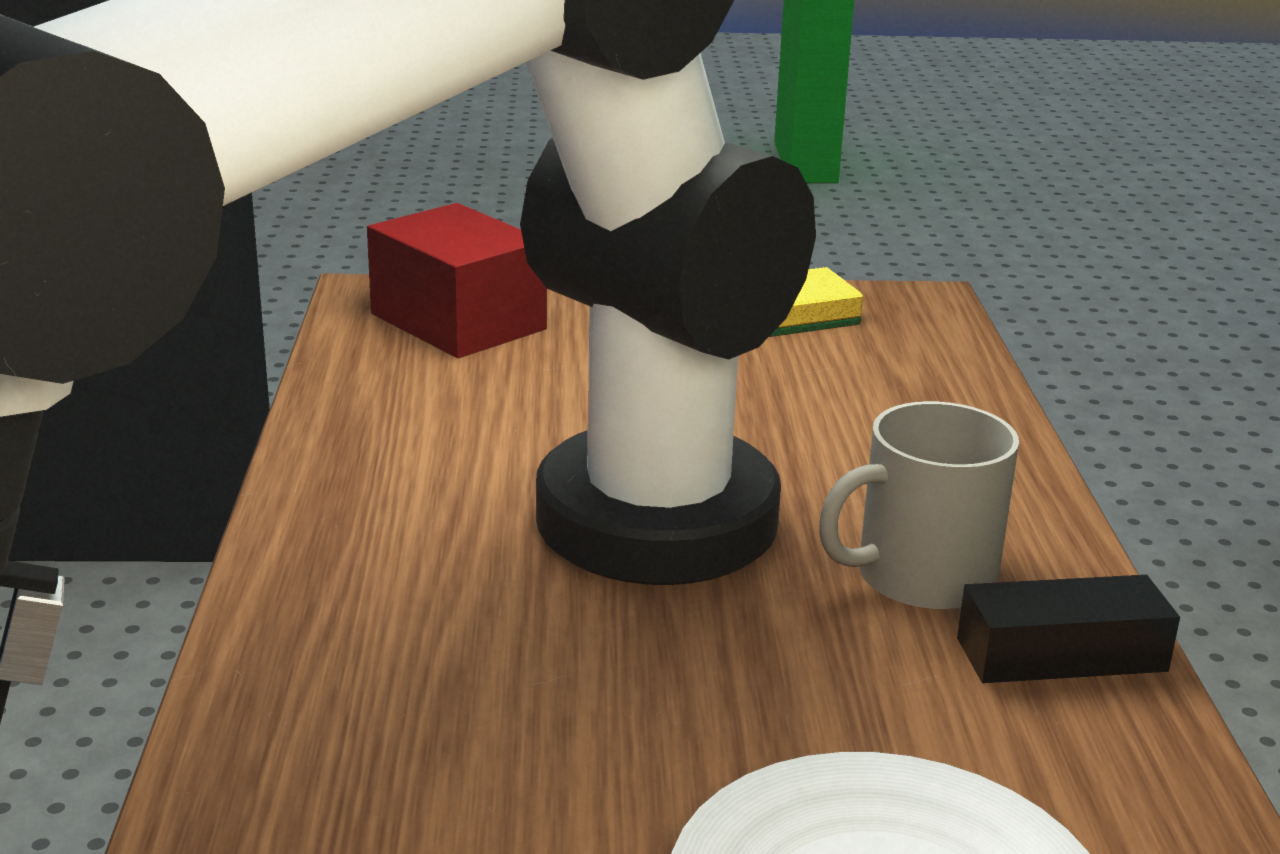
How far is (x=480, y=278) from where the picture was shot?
3.807ft

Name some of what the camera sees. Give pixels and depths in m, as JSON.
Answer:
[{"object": "block", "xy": [1067, 628], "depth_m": 0.828}]

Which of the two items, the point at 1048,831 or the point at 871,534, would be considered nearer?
the point at 1048,831

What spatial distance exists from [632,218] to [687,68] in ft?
0.269

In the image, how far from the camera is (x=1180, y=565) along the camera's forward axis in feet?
7.804

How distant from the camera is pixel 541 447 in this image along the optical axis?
105.5 centimetres

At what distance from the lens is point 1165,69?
4985 mm

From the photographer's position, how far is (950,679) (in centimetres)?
83.9

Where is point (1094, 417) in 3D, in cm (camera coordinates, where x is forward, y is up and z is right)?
(280.9, 1.6, 77.9)

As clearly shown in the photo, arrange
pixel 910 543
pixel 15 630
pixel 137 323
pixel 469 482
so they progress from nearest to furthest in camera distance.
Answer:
pixel 137 323
pixel 15 630
pixel 910 543
pixel 469 482

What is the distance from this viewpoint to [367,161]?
395.9 centimetres

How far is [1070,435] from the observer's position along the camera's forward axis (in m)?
2.745

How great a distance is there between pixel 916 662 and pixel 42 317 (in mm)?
493

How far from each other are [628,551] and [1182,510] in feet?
6.012

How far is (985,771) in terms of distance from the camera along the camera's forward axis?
77.3 centimetres

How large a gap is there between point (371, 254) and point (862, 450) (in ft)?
1.320

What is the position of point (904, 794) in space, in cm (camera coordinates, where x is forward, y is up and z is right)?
(73.8, -16.6, 11.9)

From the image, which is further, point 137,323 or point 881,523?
point 881,523
